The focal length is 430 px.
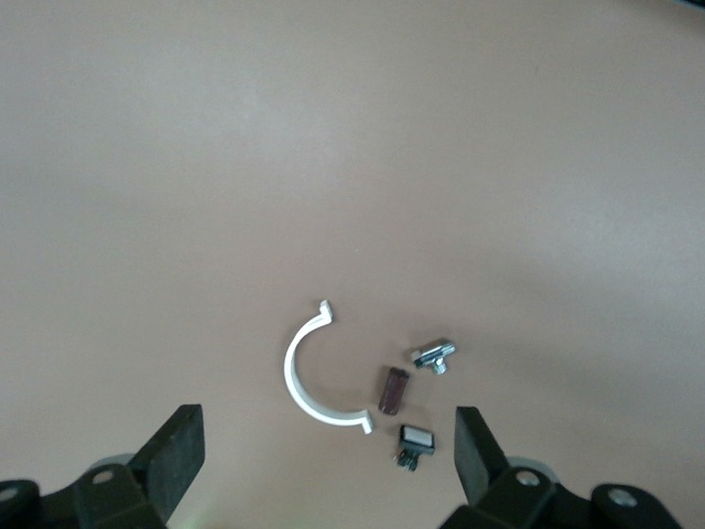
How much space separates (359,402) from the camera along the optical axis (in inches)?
24.61

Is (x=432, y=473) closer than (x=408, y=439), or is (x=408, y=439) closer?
(x=408, y=439)

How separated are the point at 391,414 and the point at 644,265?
0.394 metres

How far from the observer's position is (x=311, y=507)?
664mm

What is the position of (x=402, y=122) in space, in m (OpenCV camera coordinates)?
(0.060, -0.188, 0.549)

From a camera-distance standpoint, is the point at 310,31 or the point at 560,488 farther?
the point at 310,31

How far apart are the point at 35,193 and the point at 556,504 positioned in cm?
73.2

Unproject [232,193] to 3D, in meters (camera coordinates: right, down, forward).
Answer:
(-0.168, -0.104, 0.583)

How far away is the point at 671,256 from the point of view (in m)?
0.553

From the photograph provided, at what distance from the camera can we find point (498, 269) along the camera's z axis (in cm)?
57.4

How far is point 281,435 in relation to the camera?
64.5 centimetres

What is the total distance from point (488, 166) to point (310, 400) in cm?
40.9

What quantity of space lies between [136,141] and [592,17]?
1.978 feet

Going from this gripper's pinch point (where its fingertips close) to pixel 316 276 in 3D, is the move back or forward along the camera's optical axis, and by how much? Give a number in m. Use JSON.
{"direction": "forward", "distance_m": 0.431}

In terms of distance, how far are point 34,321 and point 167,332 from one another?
0.691ft

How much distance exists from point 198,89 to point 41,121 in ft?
0.756

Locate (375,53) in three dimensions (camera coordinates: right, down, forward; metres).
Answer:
(0.024, -0.272, 0.536)

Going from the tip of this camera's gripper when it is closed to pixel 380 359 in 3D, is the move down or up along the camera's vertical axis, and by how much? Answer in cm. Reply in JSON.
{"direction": "down", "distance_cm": 6.7}

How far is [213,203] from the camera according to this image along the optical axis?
58.8 cm

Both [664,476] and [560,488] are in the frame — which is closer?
[560,488]

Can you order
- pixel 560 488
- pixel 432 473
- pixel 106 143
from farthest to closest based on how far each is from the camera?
pixel 432 473
pixel 106 143
pixel 560 488

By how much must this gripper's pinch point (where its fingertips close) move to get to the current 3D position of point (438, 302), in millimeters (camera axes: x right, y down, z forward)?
(124, -16, 424)

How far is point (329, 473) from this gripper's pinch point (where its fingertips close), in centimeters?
54.8

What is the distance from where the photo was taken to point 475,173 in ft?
1.815

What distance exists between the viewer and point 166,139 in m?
0.576

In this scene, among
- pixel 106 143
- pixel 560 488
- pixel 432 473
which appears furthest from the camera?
pixel 432 473

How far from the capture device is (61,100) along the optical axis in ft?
1.893
